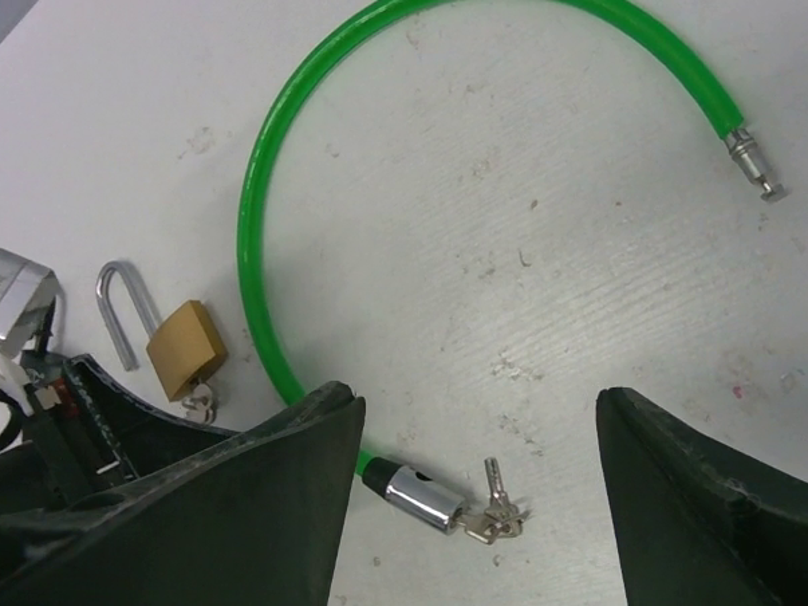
### Hey, is the brass padlock at [185, 347] within 180 millimetres of your fingertips right now?
(A) No
(B) Yes
(A) No

